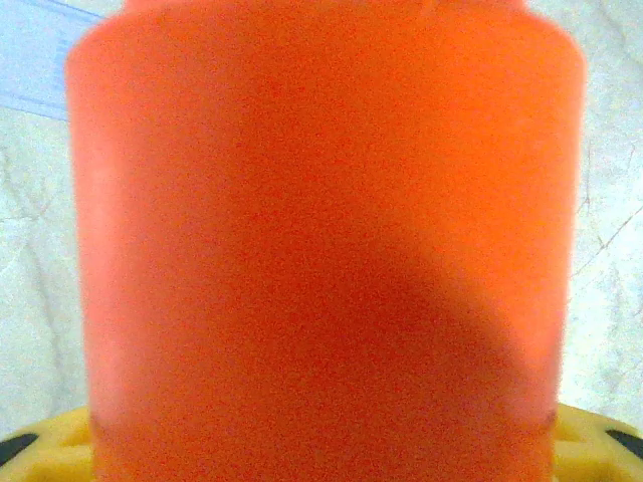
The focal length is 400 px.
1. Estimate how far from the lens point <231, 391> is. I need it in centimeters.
Looks like 4.4 cm.
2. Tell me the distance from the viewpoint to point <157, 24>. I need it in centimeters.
Looks like 4.1 cm.
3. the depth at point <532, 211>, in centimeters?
About 4.4 cm.
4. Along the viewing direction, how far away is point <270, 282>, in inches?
Depth: 1.7 in.
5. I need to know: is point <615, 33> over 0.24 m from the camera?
No.
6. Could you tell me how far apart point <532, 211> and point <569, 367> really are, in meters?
0.096 m or so.
